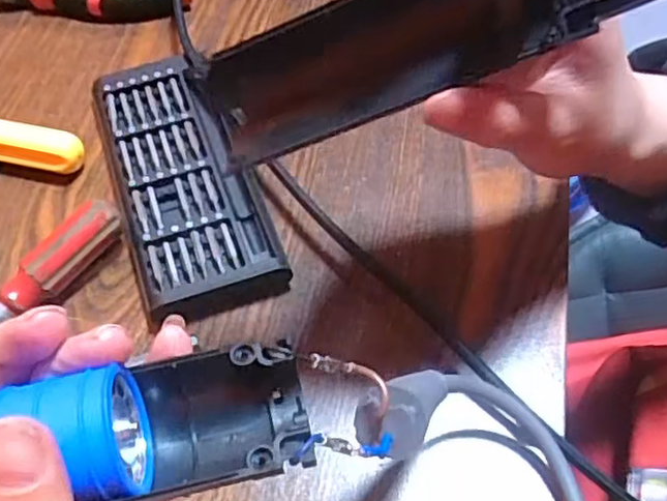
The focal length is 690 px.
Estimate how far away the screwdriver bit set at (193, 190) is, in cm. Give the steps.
Edges: (148, 65), (224, 311)
Real size ≈ 12.8 cm
Apparent size = √((224 − 148)² + (311 − 65)²) = 257 px
Depth = focal length × real size ÷ apparent size = 690 × 12.8 ÷ 257 = 34.4 cm
